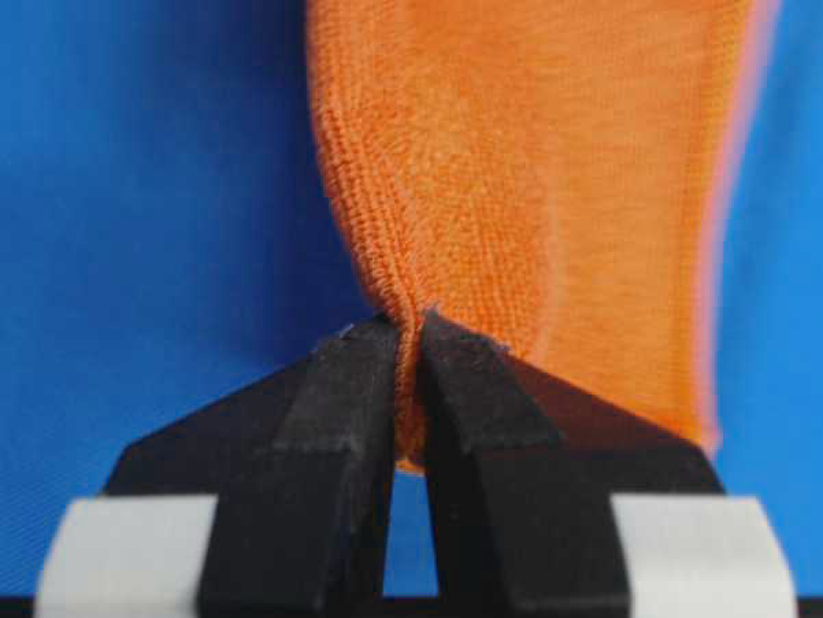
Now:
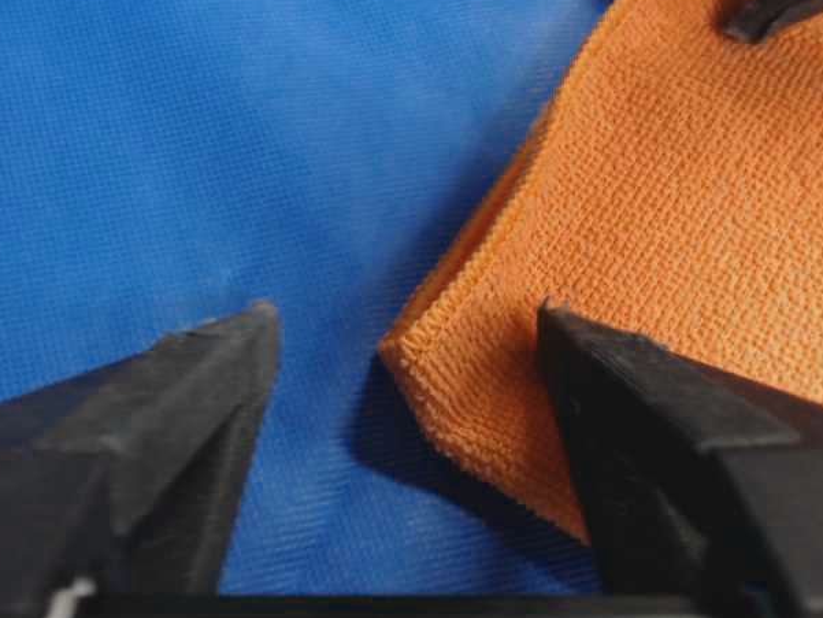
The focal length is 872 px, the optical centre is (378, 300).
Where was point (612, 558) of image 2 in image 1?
on the gripper
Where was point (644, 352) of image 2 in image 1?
on the gripper
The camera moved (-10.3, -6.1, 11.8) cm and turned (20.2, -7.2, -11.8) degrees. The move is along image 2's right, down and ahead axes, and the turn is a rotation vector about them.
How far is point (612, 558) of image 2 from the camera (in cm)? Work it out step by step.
Same point in image 1: it moves with the camera, so can't triangulate
Depth by eye ≈ 12.8 cm
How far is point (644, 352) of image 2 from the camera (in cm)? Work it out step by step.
Same point in image 1: it moves with the camera, so can't triangulate
Depth by eye ≈ 12.3 cm
